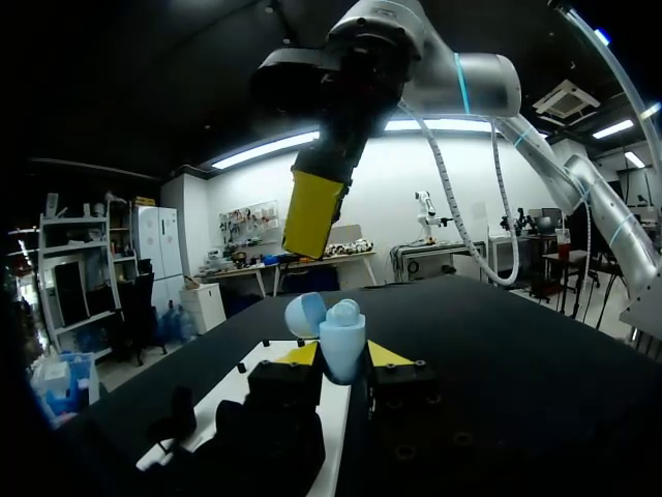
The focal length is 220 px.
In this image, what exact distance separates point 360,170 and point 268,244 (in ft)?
5.872

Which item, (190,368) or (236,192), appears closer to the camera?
(190,368)

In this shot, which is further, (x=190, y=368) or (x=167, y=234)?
(x=167, y=234)

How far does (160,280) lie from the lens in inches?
89.68

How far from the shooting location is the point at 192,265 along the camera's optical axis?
287.3 centimetres

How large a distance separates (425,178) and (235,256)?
3.159m

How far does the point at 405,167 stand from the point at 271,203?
2.112 m

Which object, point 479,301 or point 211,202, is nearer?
point 479,301

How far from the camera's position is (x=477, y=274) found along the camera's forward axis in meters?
2.421

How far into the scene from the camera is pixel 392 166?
295.8 cm

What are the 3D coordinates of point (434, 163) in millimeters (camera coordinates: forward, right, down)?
(2873, 1338, -1474)

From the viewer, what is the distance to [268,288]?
121.59 inches

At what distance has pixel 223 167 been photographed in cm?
293.6

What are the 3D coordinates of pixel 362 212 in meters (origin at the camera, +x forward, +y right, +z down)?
(3.032, 0.229, -0.676)

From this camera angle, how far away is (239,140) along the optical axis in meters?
2.791

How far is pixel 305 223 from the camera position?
0.352ft

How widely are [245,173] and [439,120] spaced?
3.151m
